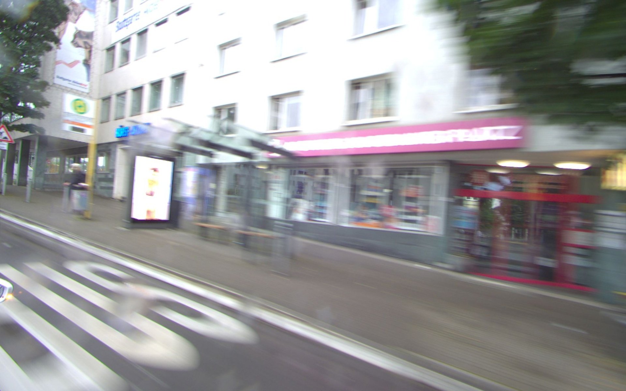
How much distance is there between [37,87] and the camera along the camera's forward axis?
1708cm

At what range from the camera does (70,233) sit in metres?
7.04

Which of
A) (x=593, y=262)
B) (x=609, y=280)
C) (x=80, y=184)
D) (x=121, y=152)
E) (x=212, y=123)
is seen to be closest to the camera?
(x=609, y=280)

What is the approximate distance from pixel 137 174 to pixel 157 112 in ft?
30.2

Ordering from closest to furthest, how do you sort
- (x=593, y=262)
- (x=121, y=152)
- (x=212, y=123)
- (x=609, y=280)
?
(x=609, y=280) → (x=593, y=262) → (x=212, y=123) → (x=121, y=152)

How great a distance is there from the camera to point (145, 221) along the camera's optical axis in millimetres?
8942

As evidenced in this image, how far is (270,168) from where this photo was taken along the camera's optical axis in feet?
42.3

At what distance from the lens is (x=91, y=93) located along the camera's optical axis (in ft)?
68.0

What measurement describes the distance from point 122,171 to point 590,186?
857 inches

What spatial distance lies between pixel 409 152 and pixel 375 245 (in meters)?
2.97

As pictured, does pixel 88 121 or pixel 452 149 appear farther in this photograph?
pixel 88 121

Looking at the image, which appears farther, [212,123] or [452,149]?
[212,123]

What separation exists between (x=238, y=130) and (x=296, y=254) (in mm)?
6889

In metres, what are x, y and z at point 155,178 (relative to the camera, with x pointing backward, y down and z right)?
(-9.20, -0.71, -4.55)

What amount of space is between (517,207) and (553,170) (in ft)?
18.5

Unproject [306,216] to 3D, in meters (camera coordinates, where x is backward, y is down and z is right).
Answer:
(-11.85, 0.44, -0.29)

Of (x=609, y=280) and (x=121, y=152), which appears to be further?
(x=121, y=152)

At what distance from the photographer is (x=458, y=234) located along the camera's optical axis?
9471 mm

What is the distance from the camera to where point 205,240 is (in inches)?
325

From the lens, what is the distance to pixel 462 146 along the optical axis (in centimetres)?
798

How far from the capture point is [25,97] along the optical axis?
1622cm

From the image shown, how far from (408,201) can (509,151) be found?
3.15 m

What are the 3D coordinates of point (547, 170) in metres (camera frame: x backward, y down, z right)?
(-9.29, -0.95, 6.73)
